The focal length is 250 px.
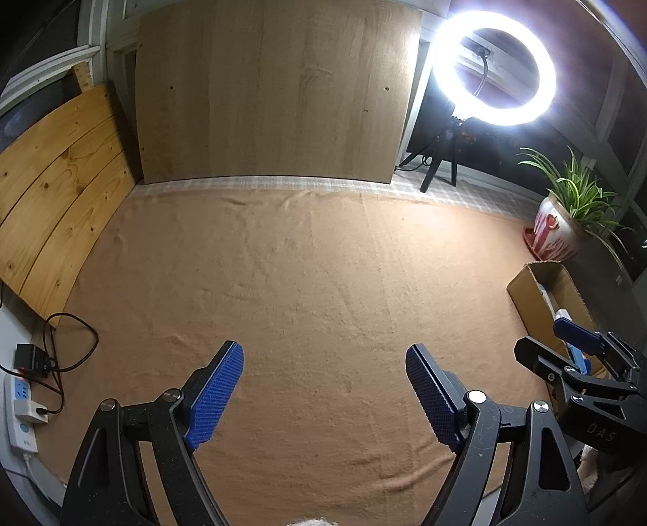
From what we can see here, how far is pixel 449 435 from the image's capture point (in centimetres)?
6.1

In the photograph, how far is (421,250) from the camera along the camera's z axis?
384 millimetres

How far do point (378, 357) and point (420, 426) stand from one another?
9.5 cm

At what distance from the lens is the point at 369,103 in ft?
1.26

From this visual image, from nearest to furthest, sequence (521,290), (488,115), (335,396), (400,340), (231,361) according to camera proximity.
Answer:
(231,361) < (335,396) < (400,340) < (521,290) < (488,115)

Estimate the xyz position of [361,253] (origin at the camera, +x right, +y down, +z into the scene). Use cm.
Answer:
(5.4, -3.4, 36.1)

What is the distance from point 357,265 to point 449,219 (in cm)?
25.7

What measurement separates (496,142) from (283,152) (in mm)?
647

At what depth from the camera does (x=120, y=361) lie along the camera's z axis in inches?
8.30

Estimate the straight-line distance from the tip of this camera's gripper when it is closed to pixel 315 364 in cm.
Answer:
13.7

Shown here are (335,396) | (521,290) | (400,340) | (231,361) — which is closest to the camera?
(231,361)

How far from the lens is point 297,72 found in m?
0.33

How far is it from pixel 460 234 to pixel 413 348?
1.355 feet

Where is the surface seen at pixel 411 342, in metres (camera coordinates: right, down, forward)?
(0.106, 0.080, 0.283)

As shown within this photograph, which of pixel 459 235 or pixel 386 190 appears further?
pixel 386 190

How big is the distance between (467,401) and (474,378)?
0.25 metres

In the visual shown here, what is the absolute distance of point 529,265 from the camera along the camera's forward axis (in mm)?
317

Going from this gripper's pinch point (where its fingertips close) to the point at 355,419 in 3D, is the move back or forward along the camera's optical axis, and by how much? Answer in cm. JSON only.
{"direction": "forward", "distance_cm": 9.0}

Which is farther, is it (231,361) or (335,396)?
(335,396)

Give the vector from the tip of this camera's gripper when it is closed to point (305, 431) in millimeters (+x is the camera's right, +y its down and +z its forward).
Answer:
(-18, 117, 78)

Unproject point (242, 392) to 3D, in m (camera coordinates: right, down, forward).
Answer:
(-0.084, 0.118, 0.224)

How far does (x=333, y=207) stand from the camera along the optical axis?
420 mm

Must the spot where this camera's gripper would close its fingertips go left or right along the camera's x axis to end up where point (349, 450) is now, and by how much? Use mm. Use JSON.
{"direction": "right", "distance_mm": 25}

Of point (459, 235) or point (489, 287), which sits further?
point (459, 235)

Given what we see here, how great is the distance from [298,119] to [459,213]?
388 millimetres

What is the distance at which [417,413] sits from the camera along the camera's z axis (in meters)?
0.23

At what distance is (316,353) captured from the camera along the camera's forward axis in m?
0.26
